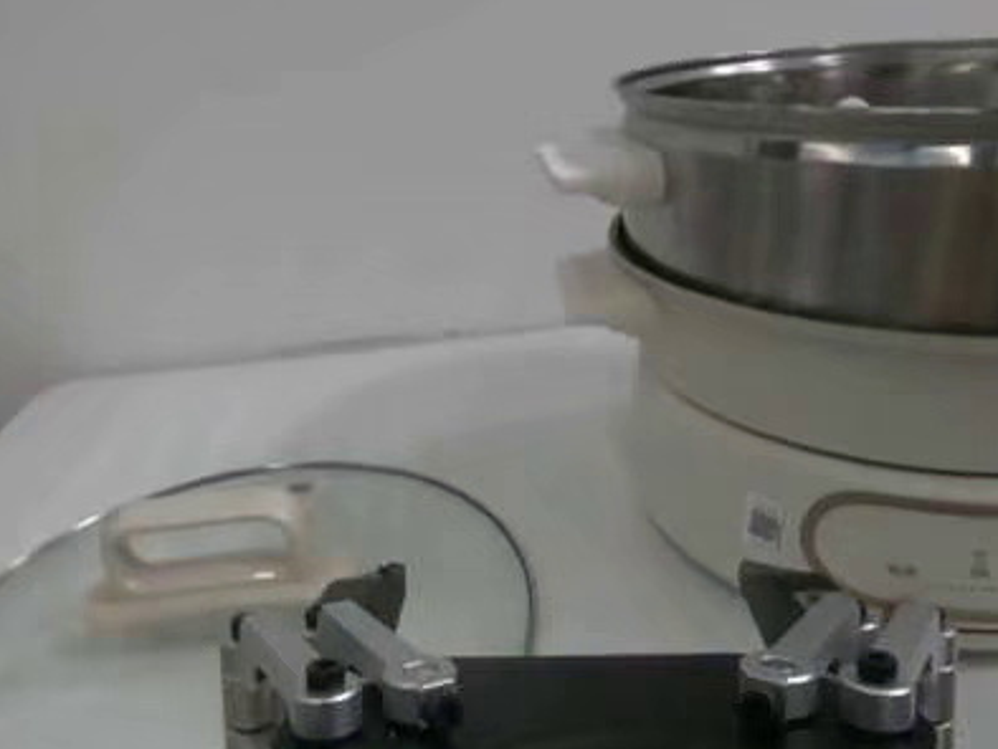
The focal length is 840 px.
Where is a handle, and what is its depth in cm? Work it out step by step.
Position in the image: (601, 165)
Edges: (543, 168), (662, 168)
Apparent size = 662 - 543 = 119 px
Real size ≈ 5.0 cm
Distance = focal length * real size / apparent size = 840 * 5.0 / 119 = 35.3 cm
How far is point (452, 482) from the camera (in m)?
0.49
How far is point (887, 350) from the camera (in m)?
0.29
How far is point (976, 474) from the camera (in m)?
0.30
